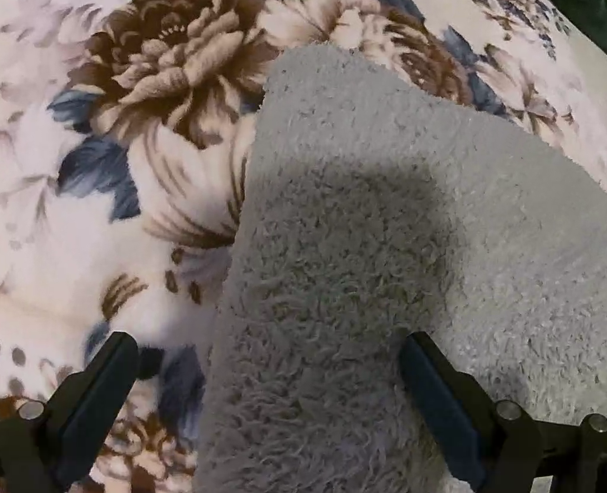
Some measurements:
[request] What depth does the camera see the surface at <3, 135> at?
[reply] 165 mm
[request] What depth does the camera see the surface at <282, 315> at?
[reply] 114 mm
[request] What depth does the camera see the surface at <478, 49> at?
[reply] 270 mm
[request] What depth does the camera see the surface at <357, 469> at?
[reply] 96 mm
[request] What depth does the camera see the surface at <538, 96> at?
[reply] 274 mm
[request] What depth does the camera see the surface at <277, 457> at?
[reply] 95 mm
